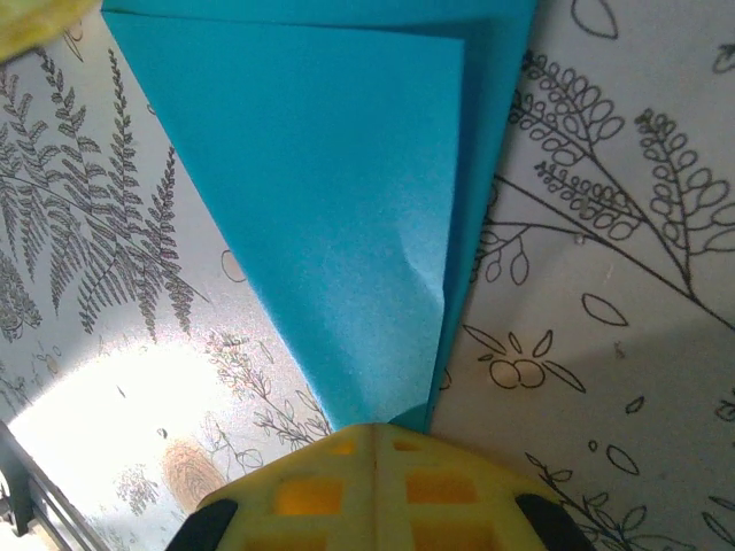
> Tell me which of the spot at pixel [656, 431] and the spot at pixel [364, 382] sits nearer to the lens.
the spot at pixel [656, 431]
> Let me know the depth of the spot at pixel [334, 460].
about 2.9 inches
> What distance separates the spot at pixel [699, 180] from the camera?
about 2.0 inches
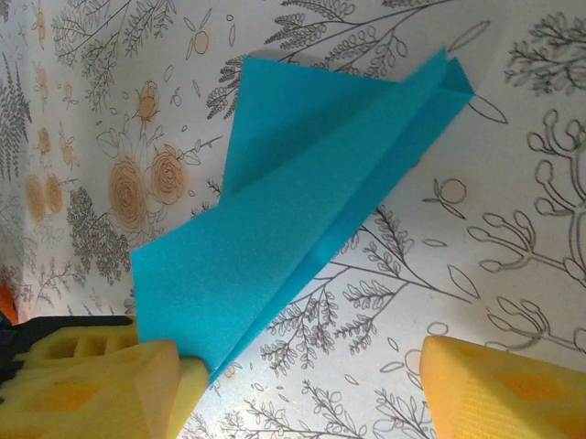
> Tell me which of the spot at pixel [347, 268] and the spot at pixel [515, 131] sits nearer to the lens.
the spot at pixel [515, 131]
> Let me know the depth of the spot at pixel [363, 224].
about 4.6 inches
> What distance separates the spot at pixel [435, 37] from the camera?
about 3.8 inches
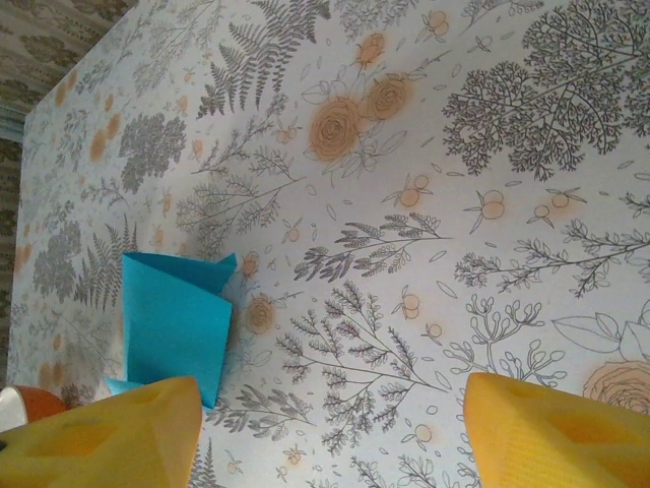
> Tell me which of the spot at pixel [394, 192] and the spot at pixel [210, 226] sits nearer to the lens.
the spot at pixel [394, 192]
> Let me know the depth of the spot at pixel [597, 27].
about 7.3 inches
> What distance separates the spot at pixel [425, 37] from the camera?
about 9.4 inches
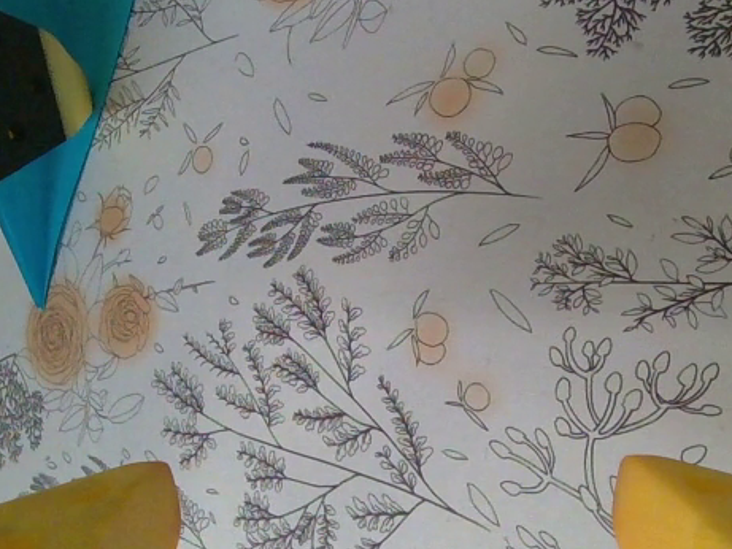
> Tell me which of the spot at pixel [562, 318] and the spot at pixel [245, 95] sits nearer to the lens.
the spot at pixel [562, 318]
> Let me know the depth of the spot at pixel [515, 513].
about 5.8 inches
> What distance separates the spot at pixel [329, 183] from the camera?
about 7.0 inches
